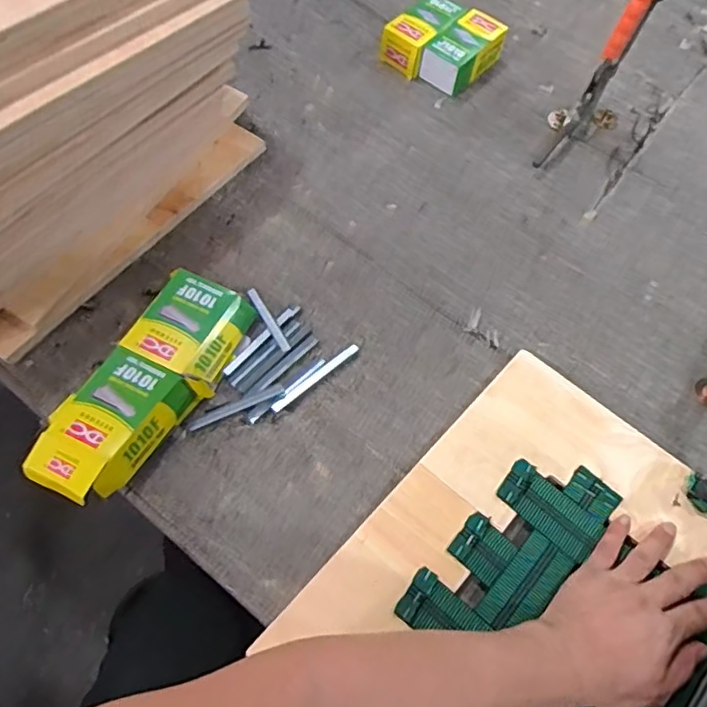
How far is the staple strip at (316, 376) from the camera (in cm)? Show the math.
Edge pixels: (271, 410), (356, 345)
Physical span ≈ 11.3 cm
Span in the image = √((356 - 271)² + (410 - 345)²) = 107 px
Focal length ≈ 580 px
Depth = focal length · physical span / span in the image = 580 · 11.3 / 107 = 61.3 cm
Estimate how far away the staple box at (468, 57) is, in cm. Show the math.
Edge pixels: (427, 83), (499, 21)
Physical span ≈ 13.7 cm
Span in the image = √((499 - 427)² + (83 - 21)²) = 95 px
Depth = focal length · physical span / span in the image = 580 · 13.7 / 95 = 83.6 cm
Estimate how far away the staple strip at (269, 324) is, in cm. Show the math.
Edge pixels: (248, 289), (288, 351)
Physical span ≈ 8.1 cm
Span in the image = √((288 - 248)² + (351 - 289)²) = 74 px
Depth = focal length · physical span / span in the image = 580 · 8.1 / 74 = 63.5 cm
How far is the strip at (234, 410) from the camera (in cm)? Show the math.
Edge pixels: (185, 428), (283, 387)
Physical span ≈ 10.7 cm
Span in the image = √((283 - 185)² + (428 - 387)²) = 106 px
Depth = focal length · physical span / span in the image = 580 · 10.7 / 106 = 58.5 cm
